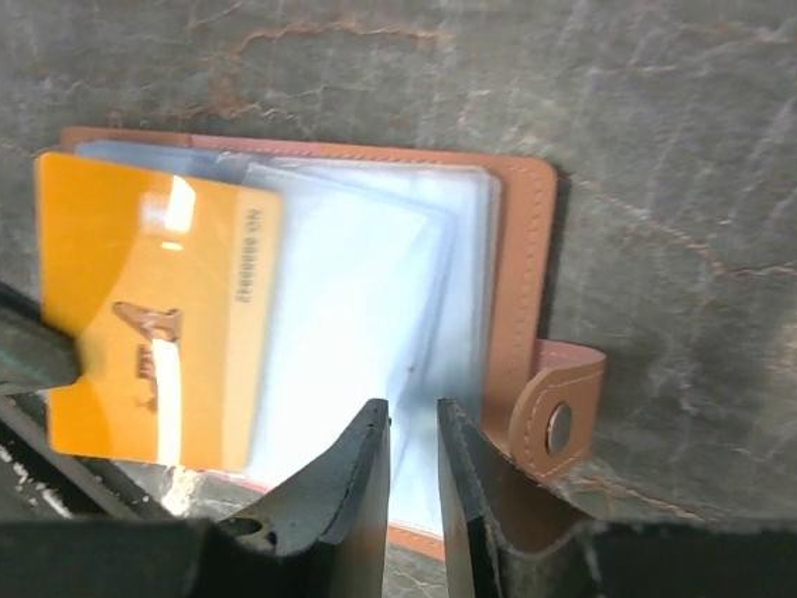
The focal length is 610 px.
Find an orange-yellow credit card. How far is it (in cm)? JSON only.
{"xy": [158, 241], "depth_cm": 14.7}
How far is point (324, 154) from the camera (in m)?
0.16
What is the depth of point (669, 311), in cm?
13.2
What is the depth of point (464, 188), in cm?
13.8
